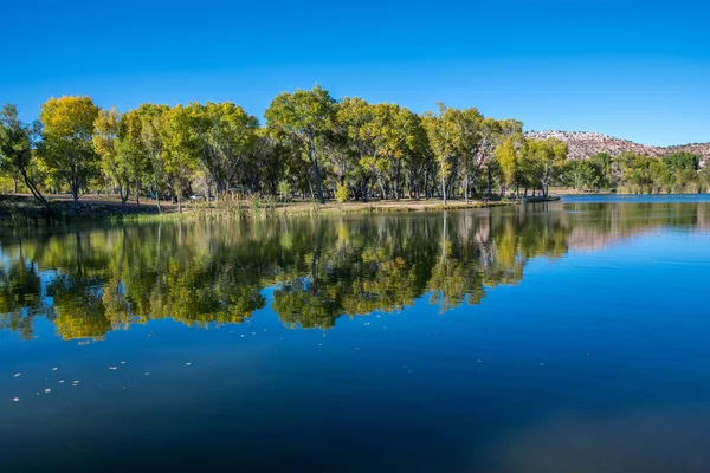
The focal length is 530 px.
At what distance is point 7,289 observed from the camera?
2080 cm

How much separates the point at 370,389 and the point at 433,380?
1209 millimetres

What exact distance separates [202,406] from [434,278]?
12.5m

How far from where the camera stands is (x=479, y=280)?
63.8 feet

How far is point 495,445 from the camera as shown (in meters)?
7.29

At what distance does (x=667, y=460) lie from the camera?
6.75 meters

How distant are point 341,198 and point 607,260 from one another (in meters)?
53.0

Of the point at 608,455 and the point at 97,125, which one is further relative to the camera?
the point at 97,125

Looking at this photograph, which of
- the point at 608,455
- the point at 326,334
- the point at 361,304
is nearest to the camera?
the point at 608,455

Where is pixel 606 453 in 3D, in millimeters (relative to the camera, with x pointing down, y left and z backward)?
(2862, -3314, -6949)

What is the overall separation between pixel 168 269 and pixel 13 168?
54113 mm

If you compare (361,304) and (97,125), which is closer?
(361,304)

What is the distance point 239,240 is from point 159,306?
21204 mm

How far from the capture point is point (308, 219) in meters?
62.7

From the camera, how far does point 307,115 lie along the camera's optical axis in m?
74.8

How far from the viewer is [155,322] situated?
14961mm

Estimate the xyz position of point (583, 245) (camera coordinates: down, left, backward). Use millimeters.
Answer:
(496, -12810, -29500)

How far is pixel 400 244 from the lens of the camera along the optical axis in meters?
32.1

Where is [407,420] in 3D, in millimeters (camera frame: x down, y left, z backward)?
(2816, -806, -8070)

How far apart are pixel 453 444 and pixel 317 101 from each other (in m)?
72.5

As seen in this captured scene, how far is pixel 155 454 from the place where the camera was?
24.2 ft

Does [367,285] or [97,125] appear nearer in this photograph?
[367,285]

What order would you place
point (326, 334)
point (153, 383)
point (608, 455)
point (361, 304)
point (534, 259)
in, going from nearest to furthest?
point (608, 455) < point (153, 383) < point (326, 334) < point (361, 304) < point (534, 259)
